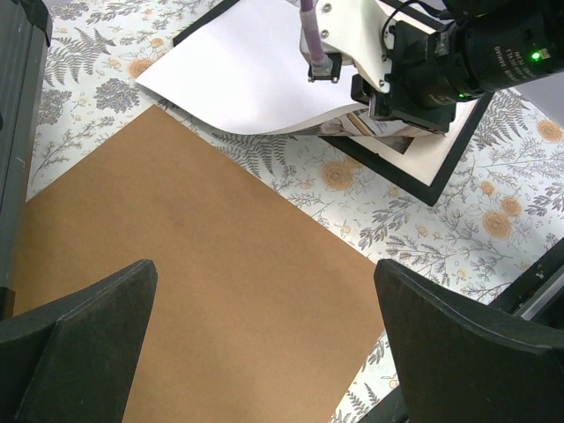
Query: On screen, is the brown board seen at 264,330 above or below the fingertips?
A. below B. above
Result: A
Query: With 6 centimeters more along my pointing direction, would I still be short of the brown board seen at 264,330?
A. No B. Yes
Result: B
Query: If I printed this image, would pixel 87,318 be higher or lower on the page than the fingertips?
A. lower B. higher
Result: A
